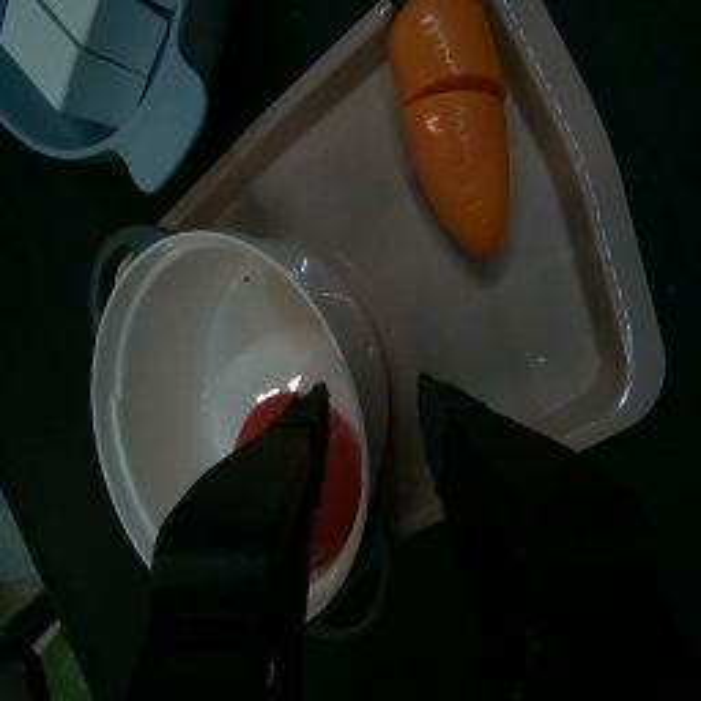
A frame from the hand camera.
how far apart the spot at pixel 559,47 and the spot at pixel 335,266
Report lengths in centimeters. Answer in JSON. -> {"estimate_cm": 10.2}
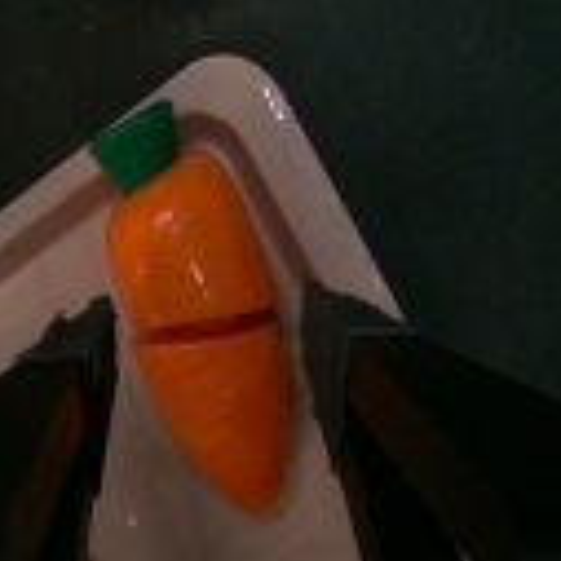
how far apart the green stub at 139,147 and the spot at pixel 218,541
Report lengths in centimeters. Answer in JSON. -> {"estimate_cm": 8.7}
